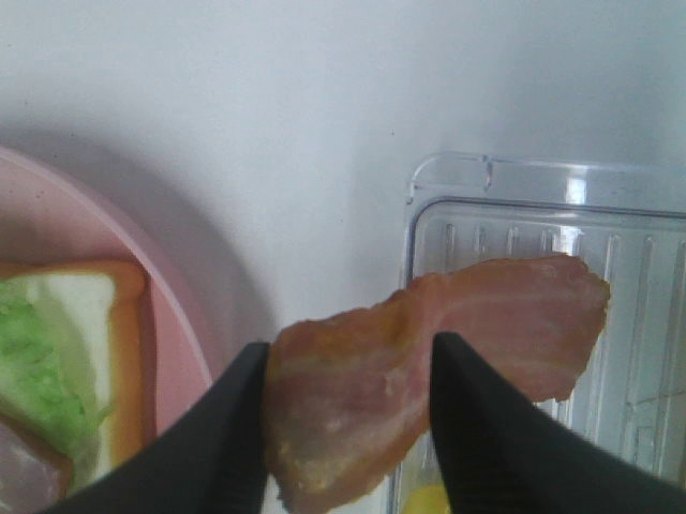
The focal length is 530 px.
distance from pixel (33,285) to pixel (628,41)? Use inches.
Approximately 8.1 inches.
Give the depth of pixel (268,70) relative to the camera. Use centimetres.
Approximately 18.7 centimetres.
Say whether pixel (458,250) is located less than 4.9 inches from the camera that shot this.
No.
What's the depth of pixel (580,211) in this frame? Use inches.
Approximately 7.3 inches.
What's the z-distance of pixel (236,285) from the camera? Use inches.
Approximately 7.6 inches.
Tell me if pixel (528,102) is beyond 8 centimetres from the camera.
Yes.
